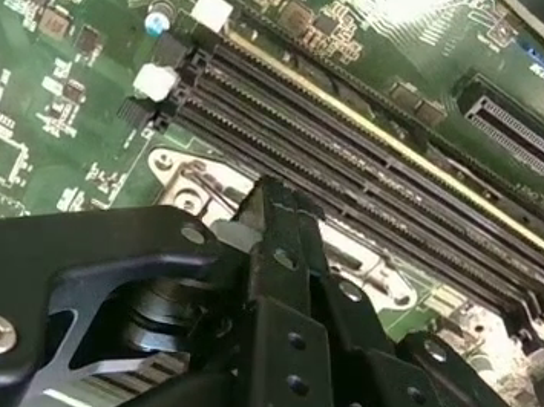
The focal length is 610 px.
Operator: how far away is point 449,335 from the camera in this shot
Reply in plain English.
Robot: About 21.4 cm.
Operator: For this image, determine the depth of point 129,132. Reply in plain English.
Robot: Estimated at 18.1 cm.
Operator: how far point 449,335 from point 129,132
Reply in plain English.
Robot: That's roughly 12.9 cm.
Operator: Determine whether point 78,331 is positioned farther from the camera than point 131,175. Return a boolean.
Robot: false
